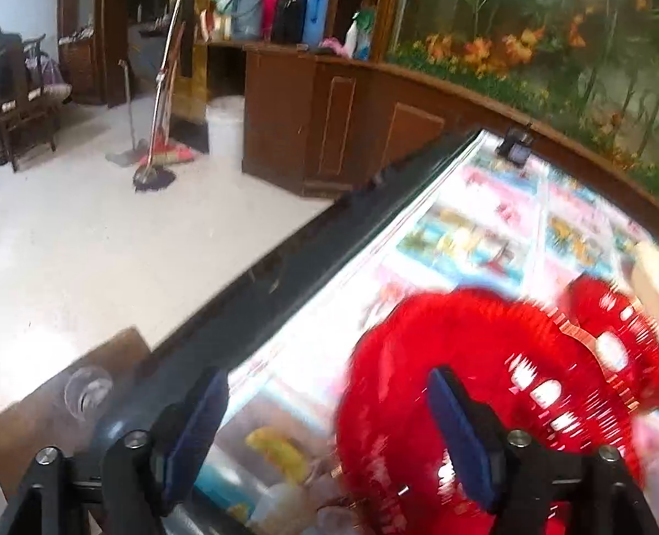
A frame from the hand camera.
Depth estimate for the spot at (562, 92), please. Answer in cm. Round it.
98 cm
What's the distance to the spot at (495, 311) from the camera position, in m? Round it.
0.20 m
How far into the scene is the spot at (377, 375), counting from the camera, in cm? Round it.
15 cm
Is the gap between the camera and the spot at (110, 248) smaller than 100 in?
Yes
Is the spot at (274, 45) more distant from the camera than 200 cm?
No
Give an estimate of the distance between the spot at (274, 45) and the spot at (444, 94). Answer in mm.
790 mm
